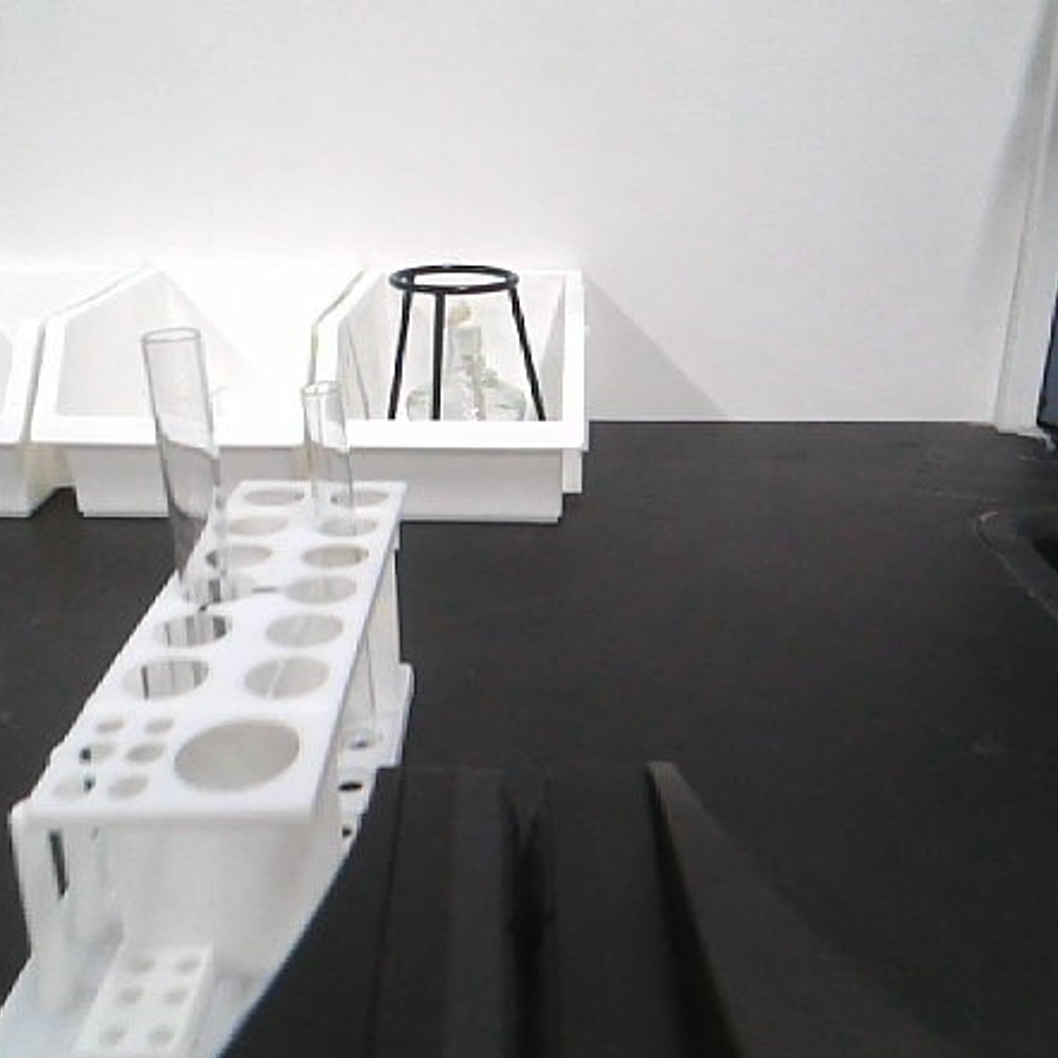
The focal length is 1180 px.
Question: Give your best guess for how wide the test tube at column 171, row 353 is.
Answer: Just about 1.7 centimetres.

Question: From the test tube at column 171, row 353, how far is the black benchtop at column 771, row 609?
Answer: That's roughly 34.5 centimetres.

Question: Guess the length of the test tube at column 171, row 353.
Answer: It's about 8.6 centimetres long.

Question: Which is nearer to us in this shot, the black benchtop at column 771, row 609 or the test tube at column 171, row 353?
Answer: The test tube is closest.

